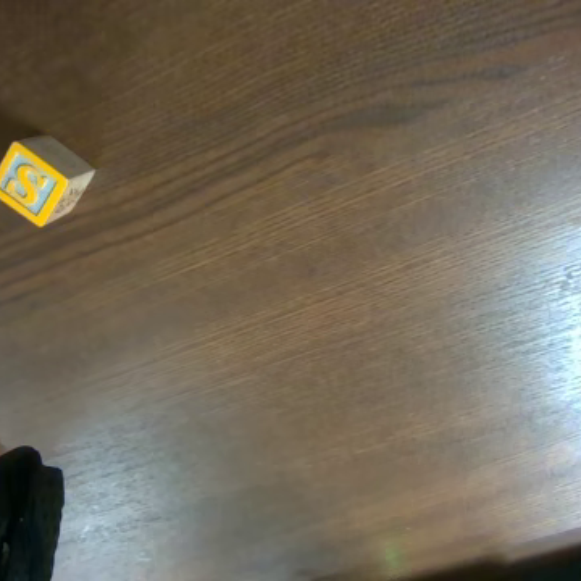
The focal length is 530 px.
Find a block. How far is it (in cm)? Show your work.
Location: (44, 176)
Edge pixels: (18, 212), (63, 145)
Apparent size = √((63 − 18)² + (212 − 145)²) = 81 px
Real size ≈ 4.1 cm
Depth = focal length × real size ÷ apparent size = 530 × 4.1 ÷ 81 = 26.8 cm
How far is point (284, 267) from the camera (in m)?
0.29
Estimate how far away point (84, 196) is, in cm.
28.3
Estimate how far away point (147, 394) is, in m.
0.33
